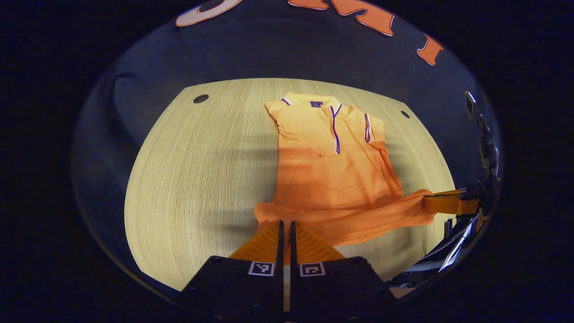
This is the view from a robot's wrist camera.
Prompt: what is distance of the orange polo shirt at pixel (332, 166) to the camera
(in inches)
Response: 11.2 in

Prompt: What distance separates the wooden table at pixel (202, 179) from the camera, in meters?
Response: 0.243 m

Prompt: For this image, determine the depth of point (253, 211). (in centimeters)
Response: 22.5 cm

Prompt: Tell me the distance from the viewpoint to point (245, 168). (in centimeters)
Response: 26.7 cm

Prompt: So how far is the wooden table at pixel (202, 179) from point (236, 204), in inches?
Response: 3.6 in

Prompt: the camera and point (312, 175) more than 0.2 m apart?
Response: yes

